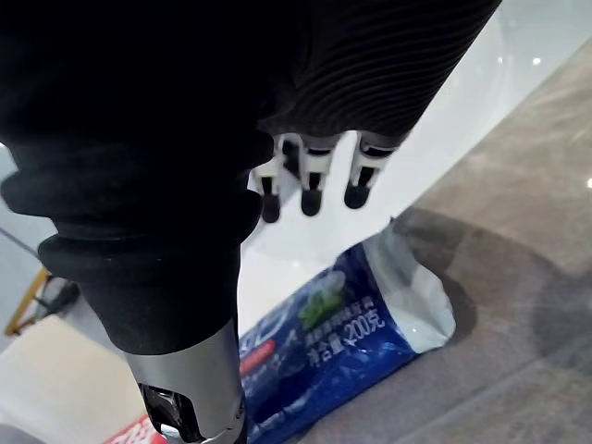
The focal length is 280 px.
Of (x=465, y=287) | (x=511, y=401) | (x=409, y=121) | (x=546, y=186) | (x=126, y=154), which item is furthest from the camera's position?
(x=546, y=186)

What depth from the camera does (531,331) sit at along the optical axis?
7.7 centimetres

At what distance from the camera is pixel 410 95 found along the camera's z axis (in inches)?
2.83

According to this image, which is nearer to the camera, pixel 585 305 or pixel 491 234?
pixel 585 305

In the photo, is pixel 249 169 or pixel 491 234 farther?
pixel 491 234

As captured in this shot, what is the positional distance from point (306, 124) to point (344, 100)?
14mm

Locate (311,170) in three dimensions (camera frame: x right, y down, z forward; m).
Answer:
(0.014, -0.039, 0.174)

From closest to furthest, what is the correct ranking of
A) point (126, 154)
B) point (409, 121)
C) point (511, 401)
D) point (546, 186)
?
point (126, 154) → point (511, 401) → point (409, 121) → point (546, 186)

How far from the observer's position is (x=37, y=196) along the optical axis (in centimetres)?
5.1

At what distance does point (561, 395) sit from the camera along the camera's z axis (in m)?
0.063

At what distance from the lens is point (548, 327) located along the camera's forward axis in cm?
7.3

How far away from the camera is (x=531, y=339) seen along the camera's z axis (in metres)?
0.075

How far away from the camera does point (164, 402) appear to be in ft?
0.245

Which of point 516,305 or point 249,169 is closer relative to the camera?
point 249,169

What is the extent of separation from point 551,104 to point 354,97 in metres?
0.221

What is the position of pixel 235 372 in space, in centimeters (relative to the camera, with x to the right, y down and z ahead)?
(-1.6, 4.2, 8.4)

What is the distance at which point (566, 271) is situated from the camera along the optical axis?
82mm

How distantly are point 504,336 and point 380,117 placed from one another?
7.3 cm

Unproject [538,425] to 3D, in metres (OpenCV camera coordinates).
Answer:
(0.058, 0.045, 0.064)

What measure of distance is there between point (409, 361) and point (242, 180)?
3.44 inches

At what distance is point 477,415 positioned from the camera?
0.070 metres

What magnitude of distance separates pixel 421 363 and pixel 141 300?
0.096 m

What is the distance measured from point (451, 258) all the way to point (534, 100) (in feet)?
0.633
